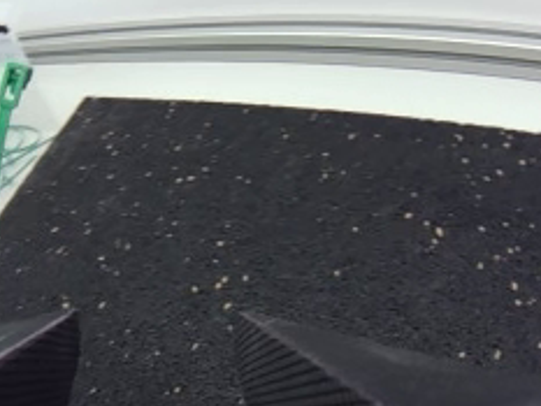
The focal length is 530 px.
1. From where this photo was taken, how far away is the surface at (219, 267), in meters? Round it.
0.41
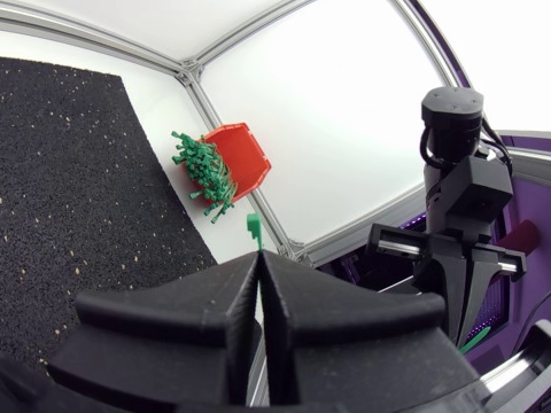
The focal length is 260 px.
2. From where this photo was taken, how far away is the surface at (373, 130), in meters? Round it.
0.73
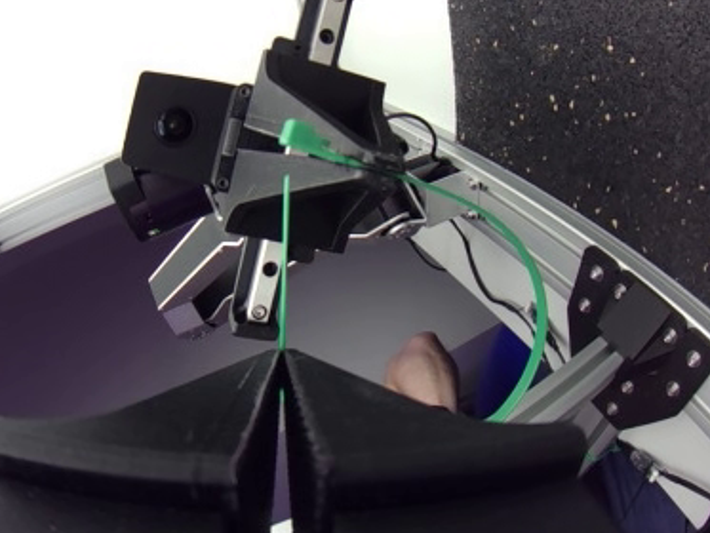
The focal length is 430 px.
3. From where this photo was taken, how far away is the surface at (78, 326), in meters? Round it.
1.52
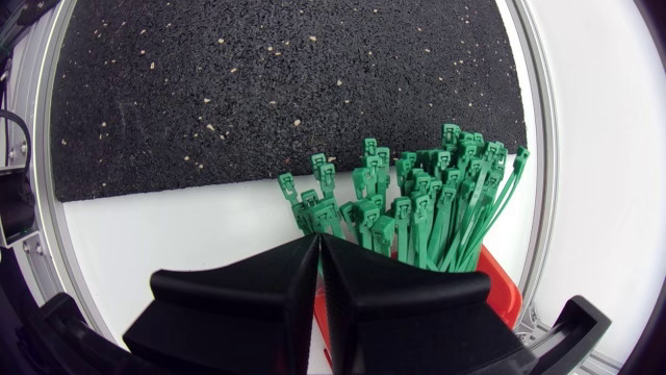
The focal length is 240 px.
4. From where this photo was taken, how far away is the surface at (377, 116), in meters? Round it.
0.19
